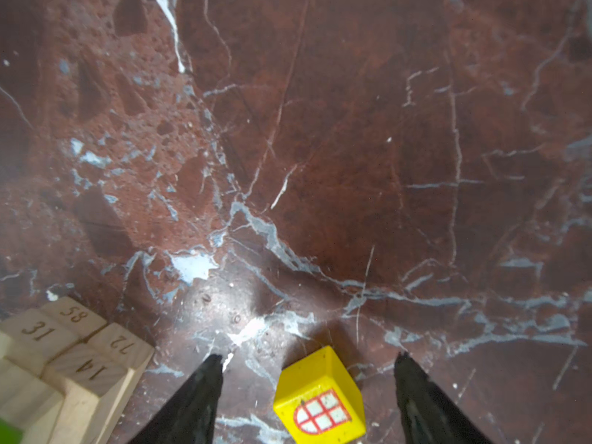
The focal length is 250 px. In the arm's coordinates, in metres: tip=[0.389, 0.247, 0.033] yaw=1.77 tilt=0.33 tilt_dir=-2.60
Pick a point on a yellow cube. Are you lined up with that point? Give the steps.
Yellow cube: at (319, 396)
Spot straight below the gripper: (308, 330)
Gap right in the image ≈ 0.006 m
Gap up in the image ≈ -0.016 m
Image right, in the arm's axes = (cos(yaw), sin(yaw)) = (cos(1.77), sin(1.77)) = (-0.198, 0.980)
Image up, in the arm's axes = (-sin(yaw), cos(yaw)) = (-0.980, -0.198)
Move = gap right * image right + gap up * image up = 0.006 * (-0.198, 0.980) + (-0.016) * (-0.980, -0.198) = (0.014, 0.009) m
Goal = tip + move = (0.389, 0.247) + (0.014, 0.009) = (0.403, 0.256) m
Length of the move = sqrt(0.014^2 + 0.009^2) = 0.017 m
Lined up (within 0.02 m)? 0.017 < 0.02, so yes
